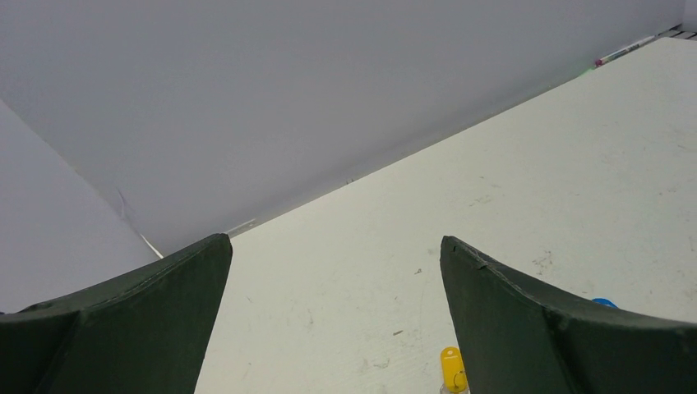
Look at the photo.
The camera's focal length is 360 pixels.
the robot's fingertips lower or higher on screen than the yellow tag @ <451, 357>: higher
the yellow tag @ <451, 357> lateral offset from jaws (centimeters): right by 11.6
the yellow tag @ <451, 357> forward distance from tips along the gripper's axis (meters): 0.028
